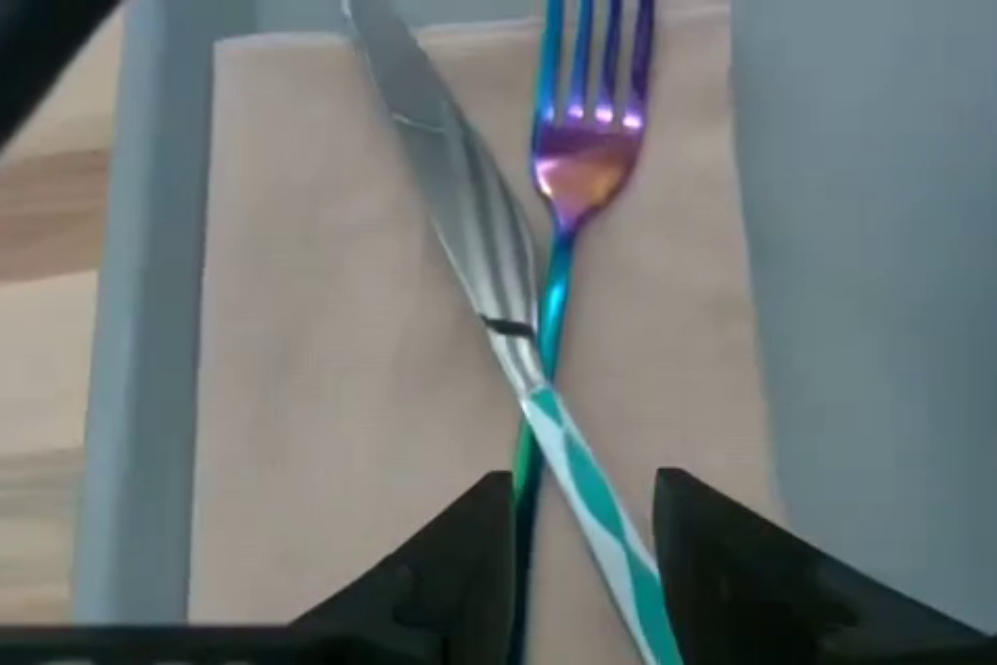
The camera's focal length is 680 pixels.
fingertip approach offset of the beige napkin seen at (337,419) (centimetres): 3.7
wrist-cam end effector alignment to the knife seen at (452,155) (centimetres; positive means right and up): [-2.7, +5.2]
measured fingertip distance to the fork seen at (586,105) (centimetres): 9.2
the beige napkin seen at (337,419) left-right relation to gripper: left
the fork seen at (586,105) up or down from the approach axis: up
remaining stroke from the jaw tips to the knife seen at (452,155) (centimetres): 5.9
